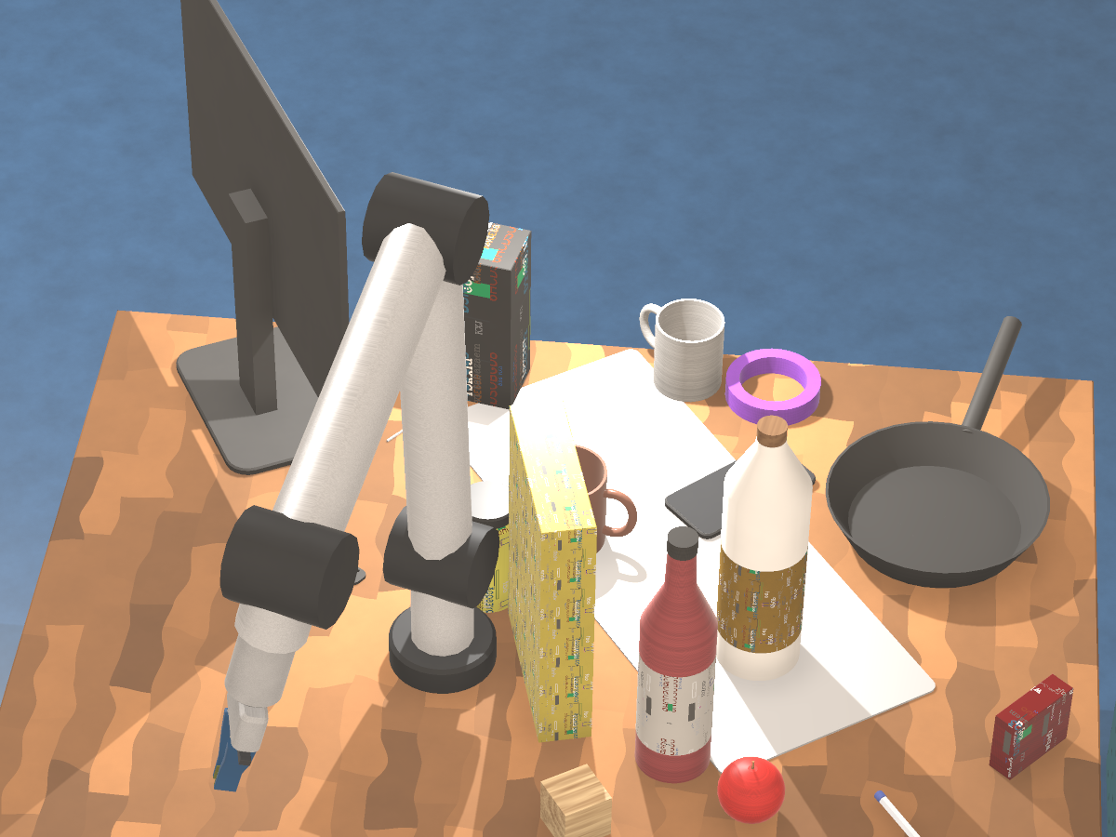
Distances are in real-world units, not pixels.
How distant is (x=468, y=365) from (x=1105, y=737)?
3.436 feet

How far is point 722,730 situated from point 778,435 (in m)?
0.329

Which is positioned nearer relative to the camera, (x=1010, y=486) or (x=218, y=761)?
(x=218, y=761)

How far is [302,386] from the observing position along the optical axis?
4094 mm

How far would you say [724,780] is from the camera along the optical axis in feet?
11.803

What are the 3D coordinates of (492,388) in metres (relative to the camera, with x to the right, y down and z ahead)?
(-0.073, -0.033, 4.066)

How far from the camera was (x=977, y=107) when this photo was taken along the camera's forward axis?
5570 mm

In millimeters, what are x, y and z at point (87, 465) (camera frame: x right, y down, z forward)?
(-513, 51, 4006)

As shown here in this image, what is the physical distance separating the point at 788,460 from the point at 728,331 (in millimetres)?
1564

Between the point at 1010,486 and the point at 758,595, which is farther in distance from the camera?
the point at 1010,486

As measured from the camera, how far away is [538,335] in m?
5.153

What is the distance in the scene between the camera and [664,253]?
529.4cm

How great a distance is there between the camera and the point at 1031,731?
364.8cm

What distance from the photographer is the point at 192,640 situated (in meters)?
3.805

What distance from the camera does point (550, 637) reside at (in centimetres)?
360.4

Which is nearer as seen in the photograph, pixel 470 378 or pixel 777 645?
pixel 777 645

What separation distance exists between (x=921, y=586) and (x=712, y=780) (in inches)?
14.30

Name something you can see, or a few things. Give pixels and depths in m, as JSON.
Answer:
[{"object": "block", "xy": [576, 804], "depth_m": 3.568}]
